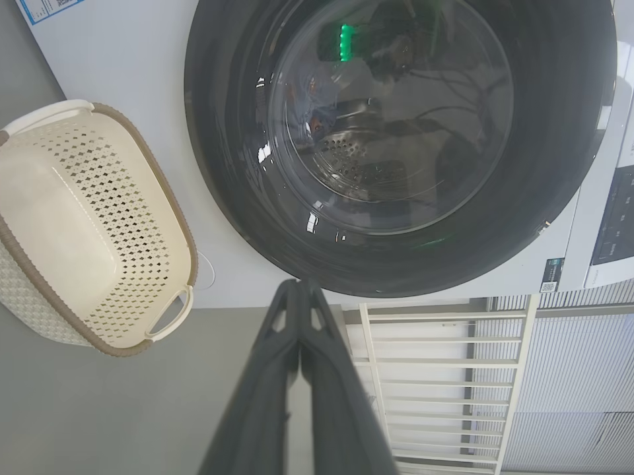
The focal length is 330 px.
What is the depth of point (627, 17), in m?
0.292
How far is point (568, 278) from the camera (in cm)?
45.8
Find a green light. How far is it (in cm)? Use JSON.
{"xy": [347, 30], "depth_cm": 37.1}
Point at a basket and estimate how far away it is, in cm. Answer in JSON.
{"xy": [57, 212], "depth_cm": 45.4}
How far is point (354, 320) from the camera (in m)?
1.790
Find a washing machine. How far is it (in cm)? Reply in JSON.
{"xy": [421, 149], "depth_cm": 41.9}
